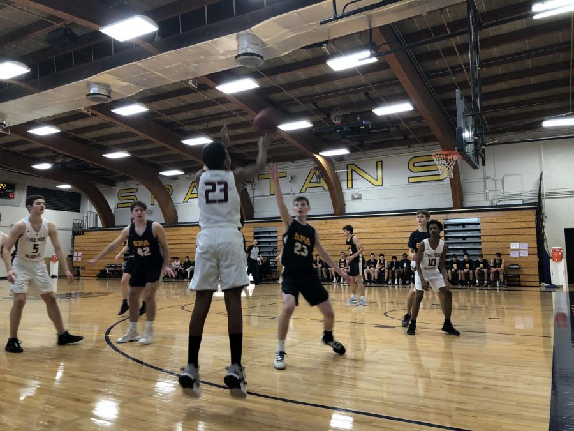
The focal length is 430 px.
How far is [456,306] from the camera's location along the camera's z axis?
30.1ft

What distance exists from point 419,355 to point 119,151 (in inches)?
690

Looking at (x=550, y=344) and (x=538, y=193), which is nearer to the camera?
(x=550, y=344)

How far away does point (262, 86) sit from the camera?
13102mm

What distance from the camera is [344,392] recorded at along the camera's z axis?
3293mm

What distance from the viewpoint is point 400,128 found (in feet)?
53.1

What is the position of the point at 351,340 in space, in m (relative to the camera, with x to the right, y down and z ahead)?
(0.83, 1.61, 5.46)

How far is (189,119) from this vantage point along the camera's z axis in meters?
15.9

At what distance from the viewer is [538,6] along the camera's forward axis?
8461 millimetres

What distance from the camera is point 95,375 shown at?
150 inches

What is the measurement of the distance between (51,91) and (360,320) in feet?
31.3

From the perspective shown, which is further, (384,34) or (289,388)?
(384,34)

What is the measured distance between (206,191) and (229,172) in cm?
22

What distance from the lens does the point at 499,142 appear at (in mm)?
16156

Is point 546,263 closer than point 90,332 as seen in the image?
No

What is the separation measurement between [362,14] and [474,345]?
547cm

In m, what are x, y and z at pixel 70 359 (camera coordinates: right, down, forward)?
(-2.28, 1.51, 4.48)

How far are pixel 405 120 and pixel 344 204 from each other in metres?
5.05

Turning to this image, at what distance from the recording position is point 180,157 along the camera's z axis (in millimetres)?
20578

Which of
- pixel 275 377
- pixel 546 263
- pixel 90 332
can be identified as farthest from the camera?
pixel 546 263

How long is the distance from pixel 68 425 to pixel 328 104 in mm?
13092

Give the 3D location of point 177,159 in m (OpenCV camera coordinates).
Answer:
(-5.37, -2.76, 20.88)

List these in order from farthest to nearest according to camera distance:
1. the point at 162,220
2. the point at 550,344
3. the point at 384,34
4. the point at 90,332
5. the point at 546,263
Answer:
the point at 162,220
the point at 546,263
the point at 384,34
the point at 90,332
the point at 550,344
